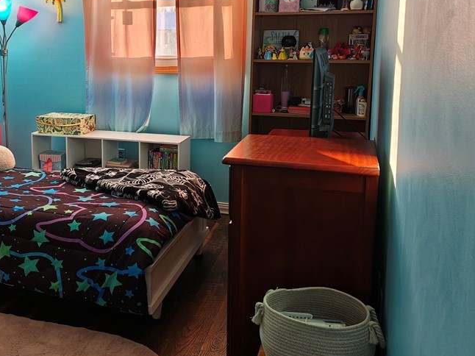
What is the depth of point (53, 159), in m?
4.359
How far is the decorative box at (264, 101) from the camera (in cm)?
377.8
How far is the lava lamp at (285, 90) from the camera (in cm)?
379.4
